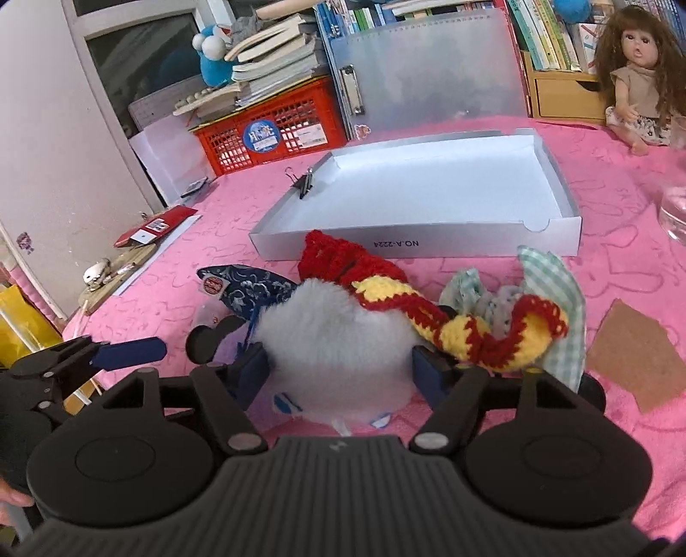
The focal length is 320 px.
camera to the shallow white cardboard box at (428, 189) distance pls
About 33.7 centimetres from the camera.
Please report the distance between the lens and the black binder clip at (305, 181).
The depth is 39.7 centimetres.
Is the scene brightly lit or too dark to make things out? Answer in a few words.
brightly lit
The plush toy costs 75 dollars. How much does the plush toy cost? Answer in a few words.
75 dollars
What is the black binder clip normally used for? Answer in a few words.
holding papers together
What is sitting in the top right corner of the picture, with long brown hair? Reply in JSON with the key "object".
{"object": "doll"}
Estimate, in the real 3D scene, the distance from the surface at (142, 376) to the black binder clip at (305, 181).
Just about 35.1 centimetres.
Checking: how far is the green checked cloth at (553, 278) from the red-and-yellow crocheted strip at (428, 304)?
About 6.2 centimetres apart.
